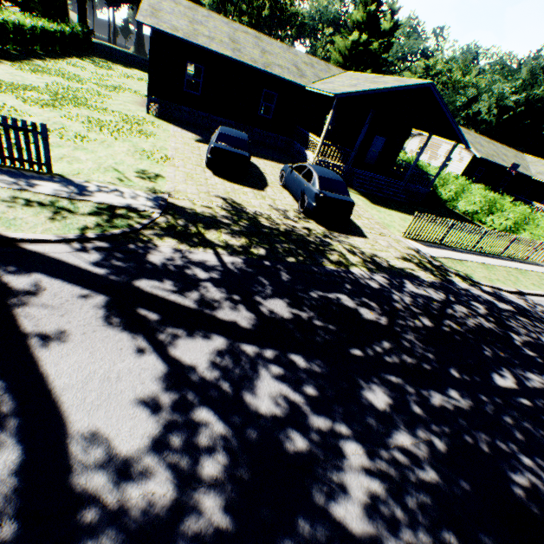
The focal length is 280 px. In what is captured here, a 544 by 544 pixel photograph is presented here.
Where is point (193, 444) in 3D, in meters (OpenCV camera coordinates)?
(-0.95, 2.10, 3.37)

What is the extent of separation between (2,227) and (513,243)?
20930 millimetres

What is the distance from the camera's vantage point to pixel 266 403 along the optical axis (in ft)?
13.4

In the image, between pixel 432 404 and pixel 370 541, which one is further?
pixel 432 404

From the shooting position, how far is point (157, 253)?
625 centimetres

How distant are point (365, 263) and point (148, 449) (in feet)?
25.5

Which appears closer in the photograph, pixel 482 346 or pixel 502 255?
pixel 482 346

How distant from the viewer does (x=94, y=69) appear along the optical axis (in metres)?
27.5

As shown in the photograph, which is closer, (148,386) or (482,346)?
(148,386)

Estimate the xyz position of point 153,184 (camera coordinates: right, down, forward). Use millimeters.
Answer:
(-3981, -2956, 9341)

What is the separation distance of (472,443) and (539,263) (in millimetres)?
17644

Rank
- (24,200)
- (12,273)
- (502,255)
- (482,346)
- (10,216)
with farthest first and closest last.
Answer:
1. (502,255)
2. (482,346)
3. (24,200)
4. (10,216)
5. (12,273)

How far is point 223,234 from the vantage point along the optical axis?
7821 millimetres

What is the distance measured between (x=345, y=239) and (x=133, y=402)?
28.3 ft

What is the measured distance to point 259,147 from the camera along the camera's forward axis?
20240mm

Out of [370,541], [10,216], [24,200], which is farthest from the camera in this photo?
[24,200]

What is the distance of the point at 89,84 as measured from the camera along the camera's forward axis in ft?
66.8

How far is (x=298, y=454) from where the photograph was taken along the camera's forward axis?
12.0 ft

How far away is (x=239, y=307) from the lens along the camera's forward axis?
560cm

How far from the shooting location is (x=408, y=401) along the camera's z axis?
4.95 m

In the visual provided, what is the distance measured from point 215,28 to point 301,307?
2079 centimetres

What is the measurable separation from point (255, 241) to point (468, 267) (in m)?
9.74

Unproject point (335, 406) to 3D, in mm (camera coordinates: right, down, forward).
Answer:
(1011, 2143, 4403)
